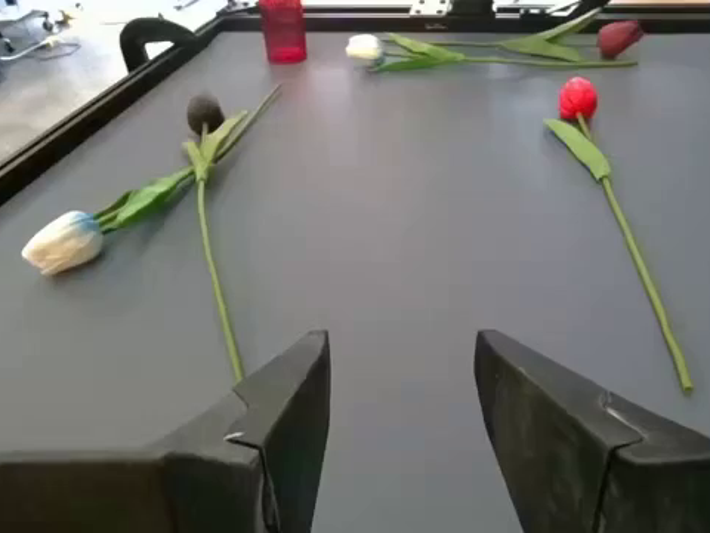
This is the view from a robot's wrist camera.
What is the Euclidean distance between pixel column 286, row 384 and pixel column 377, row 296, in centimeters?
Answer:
About 22 centimeters.
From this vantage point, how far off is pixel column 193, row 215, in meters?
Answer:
About 0.37 meters.
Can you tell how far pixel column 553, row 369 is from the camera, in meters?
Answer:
About 0.08 meters.
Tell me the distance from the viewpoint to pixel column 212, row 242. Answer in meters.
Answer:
About 0.35 meters.
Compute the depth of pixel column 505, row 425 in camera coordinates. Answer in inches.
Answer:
About 3 inches.
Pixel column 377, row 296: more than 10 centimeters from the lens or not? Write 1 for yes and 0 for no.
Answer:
1
